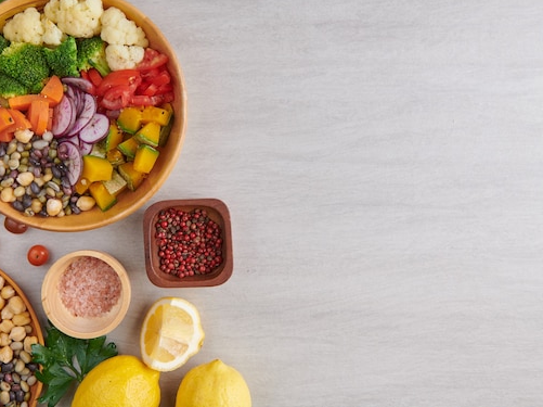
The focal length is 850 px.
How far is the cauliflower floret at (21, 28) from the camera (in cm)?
83.2
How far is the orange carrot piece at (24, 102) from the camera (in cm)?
83.7
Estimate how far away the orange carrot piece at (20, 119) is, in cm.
83.8
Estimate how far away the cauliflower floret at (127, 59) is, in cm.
83.0
